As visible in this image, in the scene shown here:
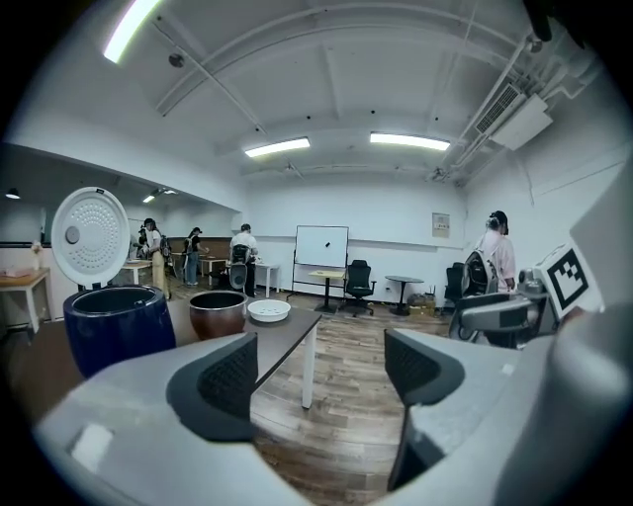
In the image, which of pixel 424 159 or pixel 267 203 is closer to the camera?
pixel 424 159

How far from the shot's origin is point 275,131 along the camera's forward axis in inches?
87.00

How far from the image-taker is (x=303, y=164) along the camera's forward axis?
9.999 ft

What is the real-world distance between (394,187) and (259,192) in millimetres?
3457

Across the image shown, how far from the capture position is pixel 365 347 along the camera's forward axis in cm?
158.6

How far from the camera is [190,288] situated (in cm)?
295.1

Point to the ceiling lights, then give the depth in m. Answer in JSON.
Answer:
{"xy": [277, 148], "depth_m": 2.091}

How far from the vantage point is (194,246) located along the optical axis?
3226mm

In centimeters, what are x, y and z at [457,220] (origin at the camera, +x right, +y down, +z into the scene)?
(311.9, -85.5, 268.6)

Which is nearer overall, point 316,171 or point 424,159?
point 424,159

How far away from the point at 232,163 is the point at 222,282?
10.149 feet

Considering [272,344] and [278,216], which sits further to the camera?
[278,216]

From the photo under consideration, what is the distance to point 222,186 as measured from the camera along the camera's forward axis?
9.716 ft

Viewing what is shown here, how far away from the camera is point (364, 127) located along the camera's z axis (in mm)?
1899

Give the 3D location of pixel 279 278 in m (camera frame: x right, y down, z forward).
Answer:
(-1.090, 0.525, 3.712)

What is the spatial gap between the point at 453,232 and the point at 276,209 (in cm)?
431.9

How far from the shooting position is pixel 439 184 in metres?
2.747

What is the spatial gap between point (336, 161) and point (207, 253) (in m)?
4.624
